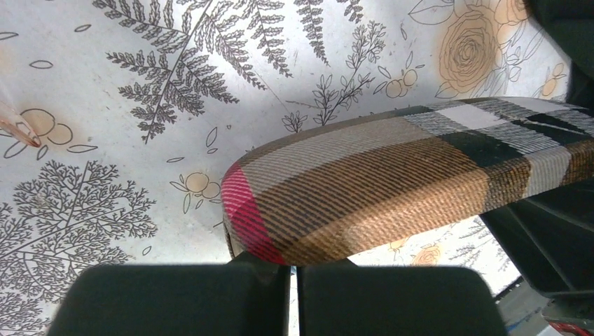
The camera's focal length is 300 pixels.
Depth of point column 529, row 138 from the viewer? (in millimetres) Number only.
94
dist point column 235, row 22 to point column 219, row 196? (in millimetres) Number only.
75
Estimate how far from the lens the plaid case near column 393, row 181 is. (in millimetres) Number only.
77
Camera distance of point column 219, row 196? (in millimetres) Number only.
141
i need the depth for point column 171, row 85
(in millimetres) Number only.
116
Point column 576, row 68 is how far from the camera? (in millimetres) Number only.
189
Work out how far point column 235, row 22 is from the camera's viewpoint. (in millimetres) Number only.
115
